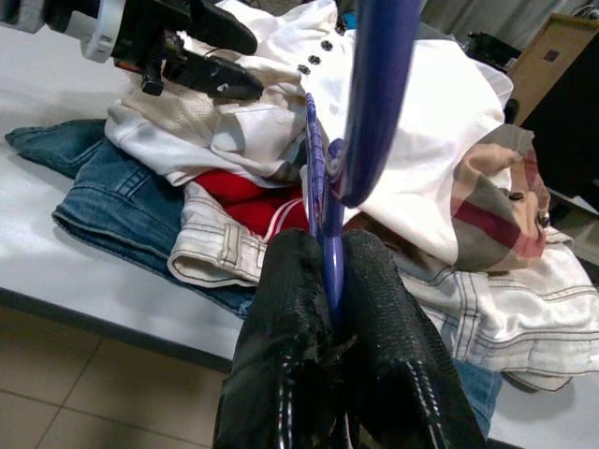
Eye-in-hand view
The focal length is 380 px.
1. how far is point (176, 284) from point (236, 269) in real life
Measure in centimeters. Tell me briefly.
The distance separating point (236, 269) and point (176, 284) is roughly 5.1 cm.
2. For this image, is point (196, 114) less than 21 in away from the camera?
yes
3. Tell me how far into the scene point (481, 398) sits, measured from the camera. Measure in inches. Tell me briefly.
Seen from the camera, point (481, 398) lies at a depth of 9.7 in.
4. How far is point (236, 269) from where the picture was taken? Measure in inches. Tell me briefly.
In this image, the depth of point (236, 269) is roughly 9.5 in.
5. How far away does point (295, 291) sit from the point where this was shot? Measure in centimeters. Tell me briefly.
Seen from the camera, point (295, 291) lies at a depth of 6.5 cm.
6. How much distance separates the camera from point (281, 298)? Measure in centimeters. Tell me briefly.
The camera is separated from point (281, 298) by 6.4 cm.
